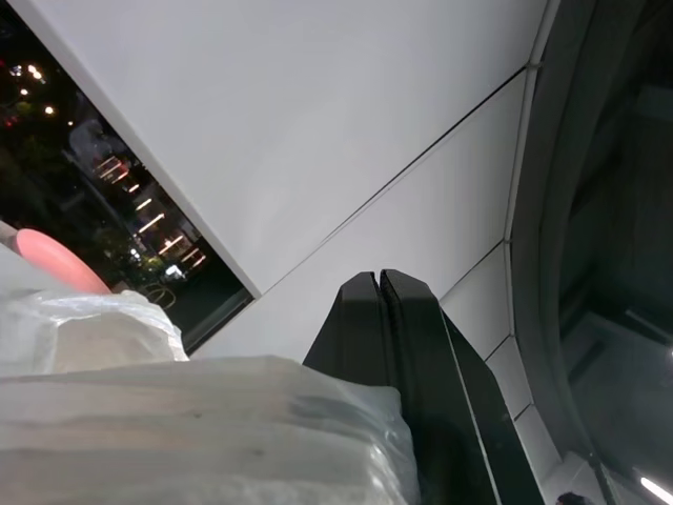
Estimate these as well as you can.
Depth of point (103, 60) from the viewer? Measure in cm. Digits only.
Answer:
80.6
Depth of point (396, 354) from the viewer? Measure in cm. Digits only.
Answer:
7.1
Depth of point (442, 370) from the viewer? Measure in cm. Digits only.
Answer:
6.7
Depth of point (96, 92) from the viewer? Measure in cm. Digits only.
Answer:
83.8
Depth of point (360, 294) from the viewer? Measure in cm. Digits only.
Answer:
8.3
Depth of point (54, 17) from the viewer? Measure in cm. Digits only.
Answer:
72.7
